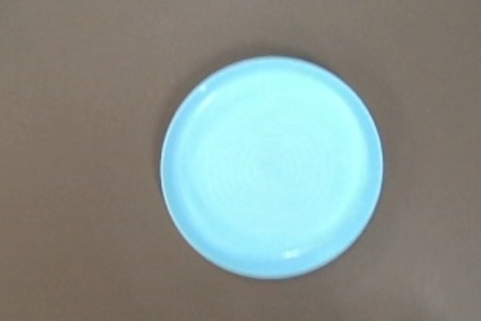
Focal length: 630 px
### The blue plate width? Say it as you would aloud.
seven inches

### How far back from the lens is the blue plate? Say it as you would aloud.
twenty-one inches

